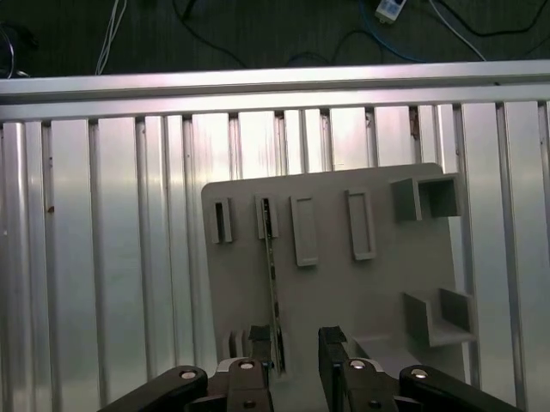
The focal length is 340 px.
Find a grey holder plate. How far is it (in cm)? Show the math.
Position in the image: (362, 242)
Edge pixels: (213, 302), (453, 278)
Size in pixels = √((453 - 213)² + (302 - 278)²) = 241 px
True size ≈ 20.4 cm
Distance = focal length · true size / size in pixels = 340 · 20.4 / 241 = 28.8 cm
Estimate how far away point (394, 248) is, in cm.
28.7
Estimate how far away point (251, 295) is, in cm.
28.1
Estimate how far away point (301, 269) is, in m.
0.28
